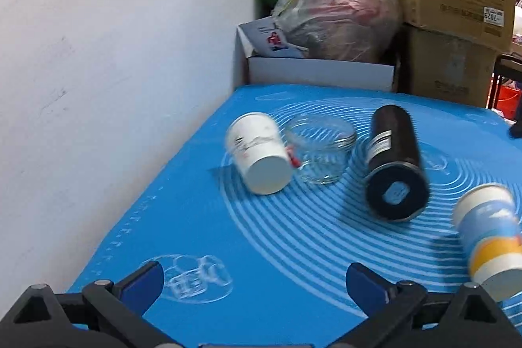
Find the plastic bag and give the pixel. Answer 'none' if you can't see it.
x=339, y=16
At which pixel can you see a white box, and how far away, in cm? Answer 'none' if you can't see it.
x=319, y=67, 67 centimetres
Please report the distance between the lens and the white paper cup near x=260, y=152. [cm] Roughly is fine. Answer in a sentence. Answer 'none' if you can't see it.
The distance from the camera to the white paper cup near x=260, y=152 is 31 centimetres.
